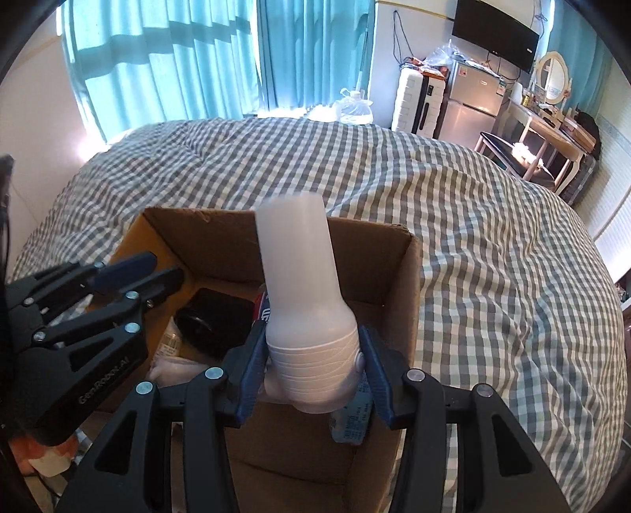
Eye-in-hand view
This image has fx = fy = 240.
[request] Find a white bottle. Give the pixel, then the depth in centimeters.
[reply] [299, 284], 9.0 cm
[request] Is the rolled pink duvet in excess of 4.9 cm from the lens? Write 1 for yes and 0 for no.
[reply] There isn't a rolled pink duvet in this view.
